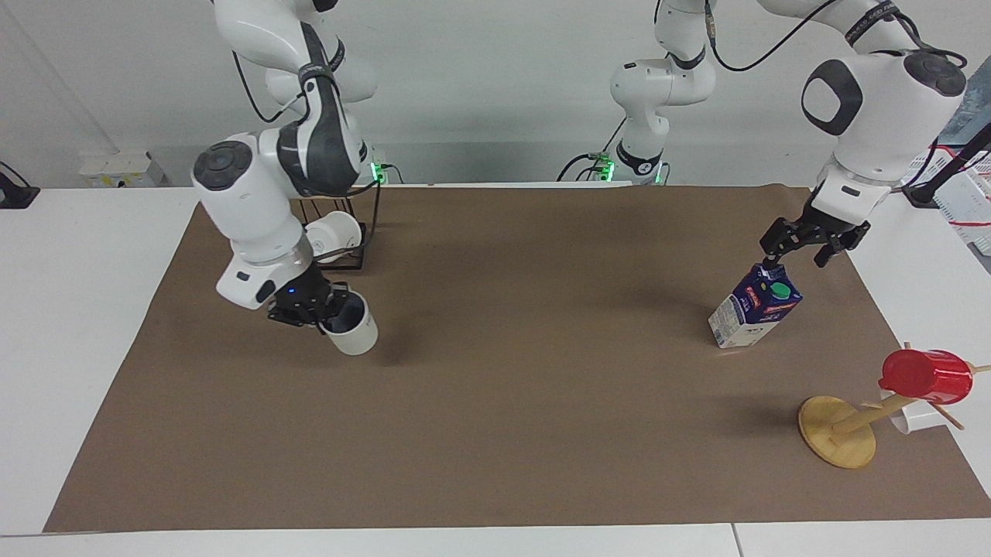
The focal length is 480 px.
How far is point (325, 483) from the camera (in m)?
0.816
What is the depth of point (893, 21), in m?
0.669
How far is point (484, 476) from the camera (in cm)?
82.8
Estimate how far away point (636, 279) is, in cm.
108.3
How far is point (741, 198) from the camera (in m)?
1.241
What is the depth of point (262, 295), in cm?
61.5
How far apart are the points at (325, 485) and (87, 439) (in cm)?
43.9
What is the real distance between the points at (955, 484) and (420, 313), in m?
1.032
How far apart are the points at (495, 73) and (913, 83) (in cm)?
130.9
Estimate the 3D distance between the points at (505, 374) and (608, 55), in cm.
122.2
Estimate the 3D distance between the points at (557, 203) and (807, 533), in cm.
83.4
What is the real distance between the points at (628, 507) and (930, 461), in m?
0.571
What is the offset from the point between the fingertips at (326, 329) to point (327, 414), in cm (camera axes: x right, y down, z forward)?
-2.3, 16.5, 6.9
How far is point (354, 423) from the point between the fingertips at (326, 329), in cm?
19.2
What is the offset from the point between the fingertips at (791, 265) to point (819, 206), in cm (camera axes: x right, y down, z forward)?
-7.0, -7.4, -17.2
